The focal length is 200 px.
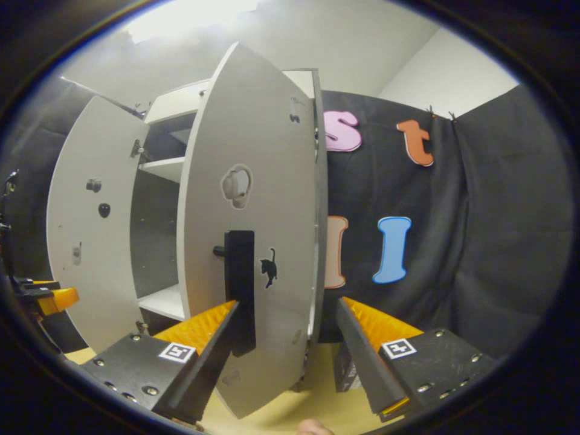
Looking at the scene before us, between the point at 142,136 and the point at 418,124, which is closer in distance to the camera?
the point at 142,136

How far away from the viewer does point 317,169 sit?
0.364 meters

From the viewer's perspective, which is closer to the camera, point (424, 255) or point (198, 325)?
point (198, 325)

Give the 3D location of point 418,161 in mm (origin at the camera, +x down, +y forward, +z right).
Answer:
(-275, 665, 548)

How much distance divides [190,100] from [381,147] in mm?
718

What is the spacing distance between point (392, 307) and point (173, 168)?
3.285 ft

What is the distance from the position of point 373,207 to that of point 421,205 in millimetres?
222

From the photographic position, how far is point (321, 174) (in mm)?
356

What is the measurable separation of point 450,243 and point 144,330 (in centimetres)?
116.0

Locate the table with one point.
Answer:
[285,414]

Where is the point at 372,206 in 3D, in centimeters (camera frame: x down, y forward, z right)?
(-5.0, 69.6, 31.5)

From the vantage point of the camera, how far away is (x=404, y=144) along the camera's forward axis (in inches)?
26.78

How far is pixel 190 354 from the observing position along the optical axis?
0.060 metres

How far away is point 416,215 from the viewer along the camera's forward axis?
0.668 meters

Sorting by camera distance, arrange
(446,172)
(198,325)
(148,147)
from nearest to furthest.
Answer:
(198,325) < (148,147) < (446,172)

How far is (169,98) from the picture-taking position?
1.345 feet

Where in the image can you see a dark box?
(348, 374)

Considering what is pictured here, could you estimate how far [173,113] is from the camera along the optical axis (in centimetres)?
40.0

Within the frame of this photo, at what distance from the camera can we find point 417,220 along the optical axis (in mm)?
668
